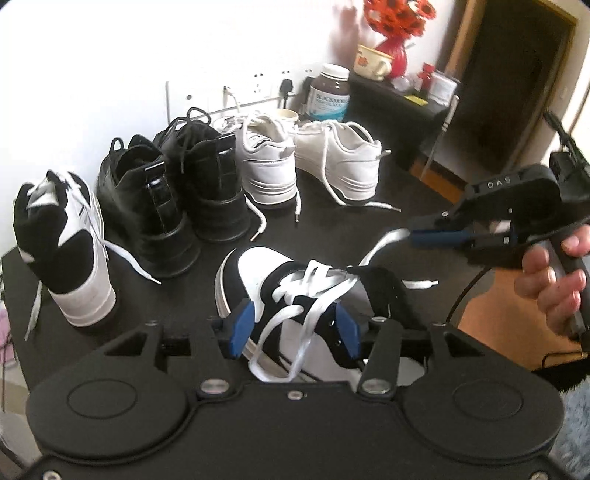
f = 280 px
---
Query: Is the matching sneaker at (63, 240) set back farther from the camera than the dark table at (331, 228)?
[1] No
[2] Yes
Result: 1
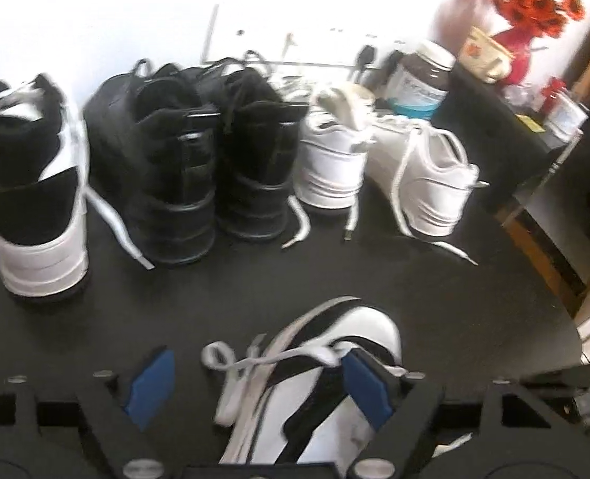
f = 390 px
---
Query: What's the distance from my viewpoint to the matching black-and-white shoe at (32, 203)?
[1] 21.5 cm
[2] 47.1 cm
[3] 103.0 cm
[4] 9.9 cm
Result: 1
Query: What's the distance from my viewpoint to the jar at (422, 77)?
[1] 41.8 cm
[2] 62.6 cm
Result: 2
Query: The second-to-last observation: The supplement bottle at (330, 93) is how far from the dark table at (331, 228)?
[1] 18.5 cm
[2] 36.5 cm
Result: 2
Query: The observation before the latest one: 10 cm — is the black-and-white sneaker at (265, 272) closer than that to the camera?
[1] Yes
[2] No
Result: 2
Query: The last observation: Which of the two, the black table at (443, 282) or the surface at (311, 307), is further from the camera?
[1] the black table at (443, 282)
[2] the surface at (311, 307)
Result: 1
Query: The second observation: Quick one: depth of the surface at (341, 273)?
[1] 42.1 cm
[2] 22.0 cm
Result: 1
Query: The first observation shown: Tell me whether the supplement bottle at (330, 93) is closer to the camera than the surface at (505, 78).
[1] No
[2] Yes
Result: 2
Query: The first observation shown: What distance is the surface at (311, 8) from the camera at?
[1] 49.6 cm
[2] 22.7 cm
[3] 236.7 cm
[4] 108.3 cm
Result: 1
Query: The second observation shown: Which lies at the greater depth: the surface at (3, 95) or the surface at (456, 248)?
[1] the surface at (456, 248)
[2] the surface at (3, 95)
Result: 1
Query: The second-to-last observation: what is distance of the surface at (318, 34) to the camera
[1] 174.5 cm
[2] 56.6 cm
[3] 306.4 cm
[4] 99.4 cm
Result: 2
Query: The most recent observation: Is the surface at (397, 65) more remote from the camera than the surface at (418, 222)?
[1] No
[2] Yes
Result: 2
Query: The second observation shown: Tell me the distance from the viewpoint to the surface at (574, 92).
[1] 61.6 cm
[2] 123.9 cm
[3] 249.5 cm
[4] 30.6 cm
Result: 2
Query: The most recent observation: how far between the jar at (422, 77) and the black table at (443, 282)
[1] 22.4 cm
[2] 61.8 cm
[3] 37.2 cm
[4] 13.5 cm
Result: 3
